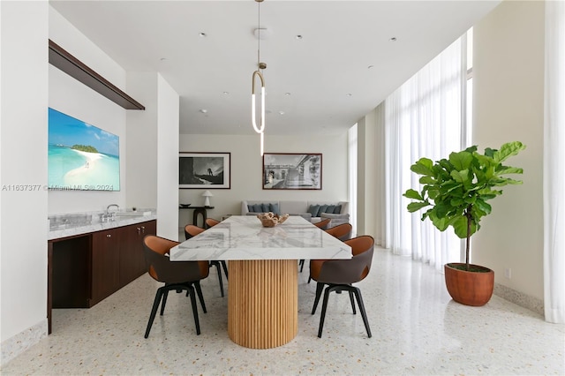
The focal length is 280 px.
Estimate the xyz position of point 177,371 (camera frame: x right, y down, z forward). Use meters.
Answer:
(-0.67, 1.17, 1.81)

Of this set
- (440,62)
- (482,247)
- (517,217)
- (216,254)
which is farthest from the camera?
(440,62)

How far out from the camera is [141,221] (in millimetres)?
3816

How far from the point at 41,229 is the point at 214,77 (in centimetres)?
313

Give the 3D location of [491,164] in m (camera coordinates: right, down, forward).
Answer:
(1.96, -0.22, 2.64)

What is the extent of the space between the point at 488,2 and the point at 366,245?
2.58 metres

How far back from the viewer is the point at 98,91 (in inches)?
141

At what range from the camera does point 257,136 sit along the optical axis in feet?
29.2

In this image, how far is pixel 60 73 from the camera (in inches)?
120

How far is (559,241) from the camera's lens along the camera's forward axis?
243 cm

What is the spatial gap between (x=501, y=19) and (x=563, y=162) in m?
1.79

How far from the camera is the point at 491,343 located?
2.17 meters

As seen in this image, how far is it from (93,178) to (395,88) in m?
4.78

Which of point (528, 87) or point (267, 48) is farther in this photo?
point (267, 48)

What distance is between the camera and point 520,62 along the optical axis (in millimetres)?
2895

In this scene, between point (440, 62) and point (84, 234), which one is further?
point (440, 62)

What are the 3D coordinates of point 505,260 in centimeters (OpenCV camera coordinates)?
(244, 80, 308)

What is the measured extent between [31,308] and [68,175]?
4.97 feet

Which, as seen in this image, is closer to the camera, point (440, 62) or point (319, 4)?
point (319, 4)

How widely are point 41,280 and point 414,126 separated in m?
5.24

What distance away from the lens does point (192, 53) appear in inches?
144

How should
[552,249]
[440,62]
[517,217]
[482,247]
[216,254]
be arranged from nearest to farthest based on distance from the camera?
[216,254], [552,249], [517,217], [482,247], [440,62]

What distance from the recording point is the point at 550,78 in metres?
2.49
